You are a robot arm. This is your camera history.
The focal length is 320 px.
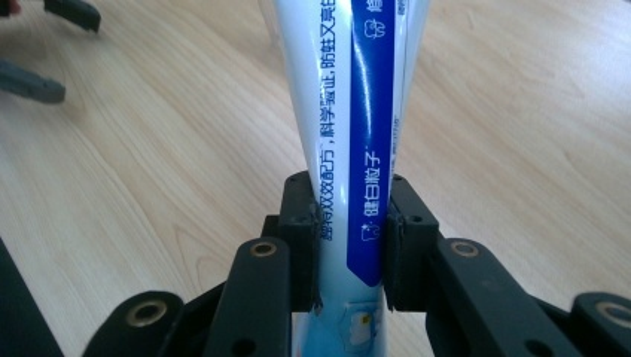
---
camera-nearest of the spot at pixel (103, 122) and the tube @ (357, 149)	the tube @ (357, 149)
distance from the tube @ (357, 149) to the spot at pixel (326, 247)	2.7cm
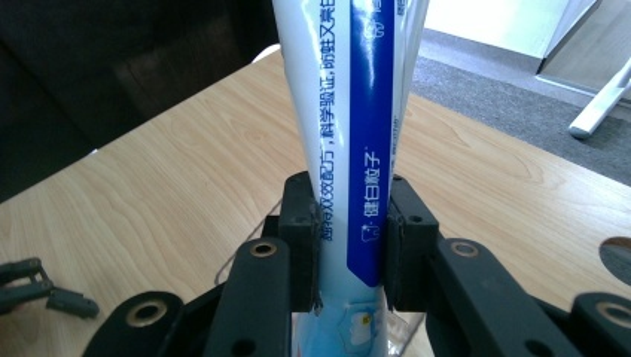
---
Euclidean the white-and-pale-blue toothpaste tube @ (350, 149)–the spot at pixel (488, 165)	33.3cm
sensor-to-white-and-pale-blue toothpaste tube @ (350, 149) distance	8.0cm
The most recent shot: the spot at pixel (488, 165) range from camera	35.7cm
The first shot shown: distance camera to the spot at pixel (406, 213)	7.9cm
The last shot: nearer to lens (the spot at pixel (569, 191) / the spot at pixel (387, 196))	the spot at pixel (387, 196)
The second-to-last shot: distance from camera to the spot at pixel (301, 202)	8.6cm
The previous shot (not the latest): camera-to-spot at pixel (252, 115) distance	25.8cm
